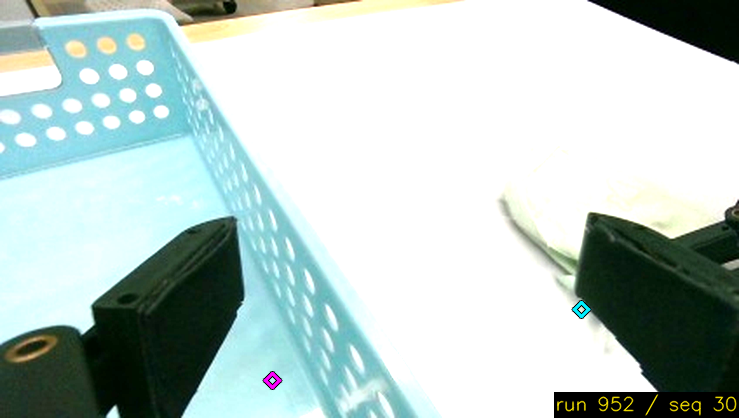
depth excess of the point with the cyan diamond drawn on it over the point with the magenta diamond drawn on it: 40mm
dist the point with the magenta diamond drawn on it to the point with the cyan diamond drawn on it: 166mm
